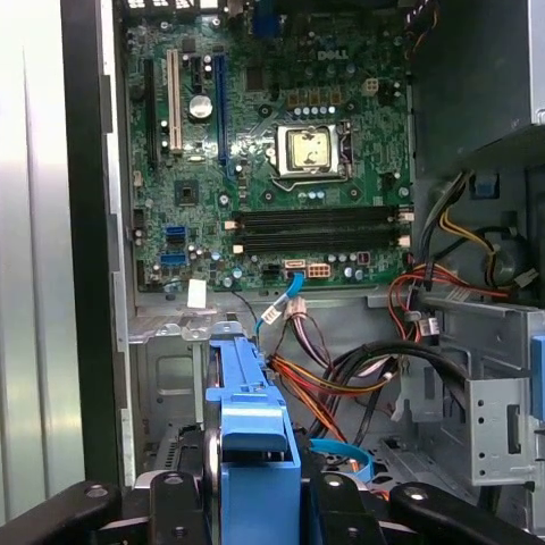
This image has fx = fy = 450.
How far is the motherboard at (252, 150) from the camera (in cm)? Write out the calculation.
Physical span: about 24.4 cm
Edge pixels: (131, 154), (408, 146)
Span in the image = sqrt((408 - 131)^2 + (154 - 146)^2) = 277 px
Distance = focal length * physical span / span in the image = 450 * 24.4 / 277 = 39.6 cm
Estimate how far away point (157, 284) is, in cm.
39.8
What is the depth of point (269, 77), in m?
0.39
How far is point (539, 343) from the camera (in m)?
0.24
